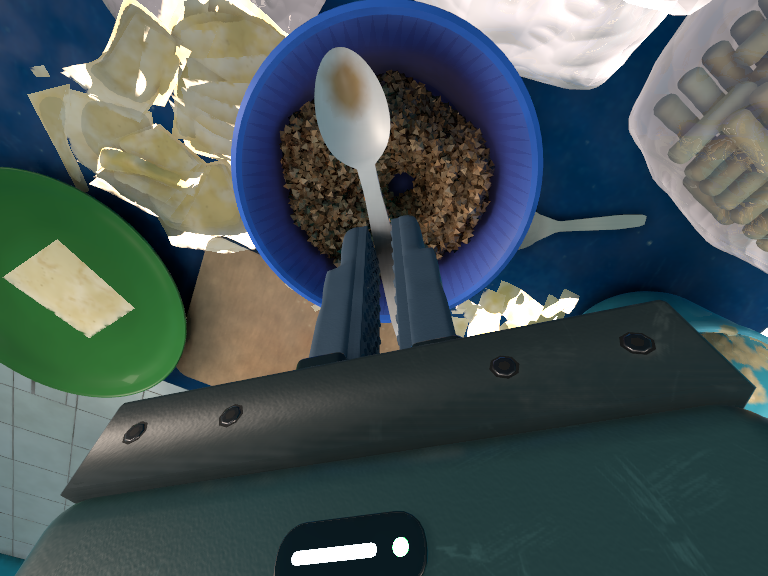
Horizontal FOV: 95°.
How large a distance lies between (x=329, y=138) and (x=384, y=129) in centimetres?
2.3

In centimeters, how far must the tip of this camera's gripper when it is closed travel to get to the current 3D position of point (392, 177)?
9.9

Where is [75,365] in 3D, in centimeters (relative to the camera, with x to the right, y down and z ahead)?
(-27.8, 7.0, 31.6)

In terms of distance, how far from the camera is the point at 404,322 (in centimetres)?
9.3

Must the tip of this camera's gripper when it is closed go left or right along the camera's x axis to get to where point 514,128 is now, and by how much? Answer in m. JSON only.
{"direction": "right", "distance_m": 0.064}

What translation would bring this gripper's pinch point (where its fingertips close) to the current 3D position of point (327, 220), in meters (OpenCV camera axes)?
(-0.037, -0.023, 0.073)

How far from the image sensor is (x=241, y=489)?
0.053 metres

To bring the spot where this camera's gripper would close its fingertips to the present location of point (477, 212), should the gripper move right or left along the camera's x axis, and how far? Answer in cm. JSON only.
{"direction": "right", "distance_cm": 5.6}

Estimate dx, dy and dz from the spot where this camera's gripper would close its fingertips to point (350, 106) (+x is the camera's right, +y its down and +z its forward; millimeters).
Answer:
(-14, -54, -10)

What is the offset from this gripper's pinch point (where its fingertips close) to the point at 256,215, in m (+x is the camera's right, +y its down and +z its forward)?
(-0.069, -0.019, 0.038)

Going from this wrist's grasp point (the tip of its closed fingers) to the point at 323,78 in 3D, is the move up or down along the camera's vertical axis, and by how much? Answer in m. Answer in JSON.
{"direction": "up", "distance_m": 0.061}

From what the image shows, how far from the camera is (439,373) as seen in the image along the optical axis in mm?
61

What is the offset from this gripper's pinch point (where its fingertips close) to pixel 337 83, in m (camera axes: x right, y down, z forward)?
(-0.019, -0.061, -0.013)

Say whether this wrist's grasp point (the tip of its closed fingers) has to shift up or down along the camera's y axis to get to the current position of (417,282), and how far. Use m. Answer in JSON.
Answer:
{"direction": "down", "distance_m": 0.018}

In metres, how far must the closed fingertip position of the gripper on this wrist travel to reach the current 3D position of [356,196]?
0.087

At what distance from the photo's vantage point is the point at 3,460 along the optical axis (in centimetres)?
133.1

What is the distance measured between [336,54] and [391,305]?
10.2 cm

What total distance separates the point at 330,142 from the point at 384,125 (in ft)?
0.075

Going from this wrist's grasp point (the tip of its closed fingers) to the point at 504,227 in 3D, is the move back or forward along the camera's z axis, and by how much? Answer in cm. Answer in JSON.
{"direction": "forward", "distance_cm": 4.4}

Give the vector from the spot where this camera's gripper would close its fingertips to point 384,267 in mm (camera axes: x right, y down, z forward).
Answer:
(0, 11, 1)
